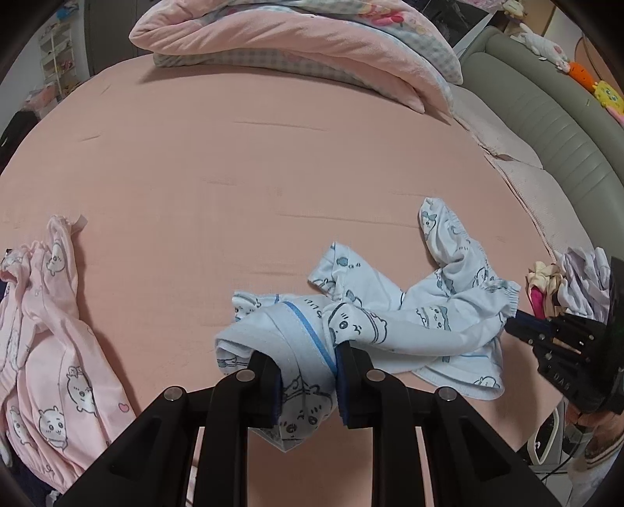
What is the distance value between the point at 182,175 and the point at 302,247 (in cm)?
17.6

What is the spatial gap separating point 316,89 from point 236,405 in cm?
59.7

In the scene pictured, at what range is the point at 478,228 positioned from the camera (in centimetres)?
32.2

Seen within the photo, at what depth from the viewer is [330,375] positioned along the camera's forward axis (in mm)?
96

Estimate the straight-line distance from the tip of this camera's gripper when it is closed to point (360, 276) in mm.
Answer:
81

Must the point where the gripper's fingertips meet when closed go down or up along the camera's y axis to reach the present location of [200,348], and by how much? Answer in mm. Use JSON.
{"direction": "down", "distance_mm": 31}

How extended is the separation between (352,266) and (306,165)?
172 mm

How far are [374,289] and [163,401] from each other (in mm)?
173

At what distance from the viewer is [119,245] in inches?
7.55

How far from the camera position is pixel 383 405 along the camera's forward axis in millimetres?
61

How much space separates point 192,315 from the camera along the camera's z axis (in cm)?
18.1

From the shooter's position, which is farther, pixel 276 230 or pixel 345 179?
pixel 345 179

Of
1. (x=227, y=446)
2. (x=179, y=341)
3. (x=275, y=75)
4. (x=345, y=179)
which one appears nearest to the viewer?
(x=227, y=446)

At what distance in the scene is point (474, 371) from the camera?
182mm

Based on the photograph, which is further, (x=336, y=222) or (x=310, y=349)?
(x=336, y=222)

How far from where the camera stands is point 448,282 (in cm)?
22.8

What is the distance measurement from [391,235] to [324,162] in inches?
5.43

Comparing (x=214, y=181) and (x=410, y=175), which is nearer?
(x=214, y=181)

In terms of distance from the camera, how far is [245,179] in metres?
0.265

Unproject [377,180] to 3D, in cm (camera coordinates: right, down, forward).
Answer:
(9.8, -12.0, 31.2)

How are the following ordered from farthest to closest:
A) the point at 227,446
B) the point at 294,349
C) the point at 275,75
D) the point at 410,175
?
the point at 275,75 → the point at 410,175 → the point at 294,349 → the point at 227,446

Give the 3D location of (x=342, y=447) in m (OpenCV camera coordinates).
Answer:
(0.028, 0.146, 0.151)

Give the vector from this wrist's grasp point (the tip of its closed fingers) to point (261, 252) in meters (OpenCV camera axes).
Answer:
(-0.043, -0.048, 0.092)

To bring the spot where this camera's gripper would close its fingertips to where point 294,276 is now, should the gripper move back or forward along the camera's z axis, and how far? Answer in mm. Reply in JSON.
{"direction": "forward", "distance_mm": 87}

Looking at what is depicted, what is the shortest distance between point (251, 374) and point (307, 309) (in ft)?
0.140

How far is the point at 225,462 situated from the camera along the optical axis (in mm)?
40

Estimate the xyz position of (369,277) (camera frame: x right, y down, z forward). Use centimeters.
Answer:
(5.1, 1.0, 19.6)
